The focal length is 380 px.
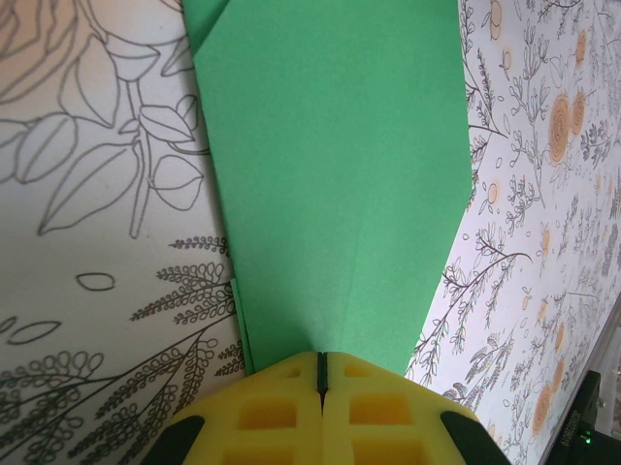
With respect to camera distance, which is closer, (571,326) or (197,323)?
(197,323)

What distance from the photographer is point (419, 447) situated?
5.7cm

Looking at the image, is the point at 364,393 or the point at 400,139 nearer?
the point at 364,393

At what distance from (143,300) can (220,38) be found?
0.048 meters

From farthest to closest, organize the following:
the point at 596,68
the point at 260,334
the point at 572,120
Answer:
the point at 596,68, the point at 572,120, the point at 260,334

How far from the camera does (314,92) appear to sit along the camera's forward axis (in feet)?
0.272

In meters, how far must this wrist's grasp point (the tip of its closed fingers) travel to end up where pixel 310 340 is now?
0.009

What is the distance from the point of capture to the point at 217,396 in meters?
0.070

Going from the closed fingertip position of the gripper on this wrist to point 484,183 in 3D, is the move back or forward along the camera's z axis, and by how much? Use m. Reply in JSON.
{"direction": "forward", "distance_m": 0.061}

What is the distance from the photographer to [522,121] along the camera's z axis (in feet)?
0.575

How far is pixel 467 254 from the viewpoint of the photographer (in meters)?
0.151

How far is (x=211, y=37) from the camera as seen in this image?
0.214 ft

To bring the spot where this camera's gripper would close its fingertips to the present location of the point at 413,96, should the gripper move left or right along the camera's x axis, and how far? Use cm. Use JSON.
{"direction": "right", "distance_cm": 2.7}

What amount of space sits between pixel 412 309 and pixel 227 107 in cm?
8.9

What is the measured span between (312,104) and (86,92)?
0.145ft

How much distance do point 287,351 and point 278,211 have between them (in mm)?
32

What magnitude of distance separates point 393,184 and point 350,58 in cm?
3.6

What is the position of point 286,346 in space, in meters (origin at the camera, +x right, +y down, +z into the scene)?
(-0.006, 0.026, 0.087)

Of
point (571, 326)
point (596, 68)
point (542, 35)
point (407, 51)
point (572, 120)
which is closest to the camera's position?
point (407, 51)

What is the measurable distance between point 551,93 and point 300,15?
0.182m

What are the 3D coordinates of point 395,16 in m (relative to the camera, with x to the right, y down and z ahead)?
(0.021, -0.057, 0.098)

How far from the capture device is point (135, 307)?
6.3 centimetres

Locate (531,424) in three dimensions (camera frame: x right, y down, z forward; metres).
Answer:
(0.153, 0.135, 0.263)

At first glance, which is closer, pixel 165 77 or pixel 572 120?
pixel 165 77

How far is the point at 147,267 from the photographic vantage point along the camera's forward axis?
0.210ft

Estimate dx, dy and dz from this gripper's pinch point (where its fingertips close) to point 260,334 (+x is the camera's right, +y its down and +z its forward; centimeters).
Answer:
(-1.3, -1.2, -1.2)

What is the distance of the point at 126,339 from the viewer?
0.063m
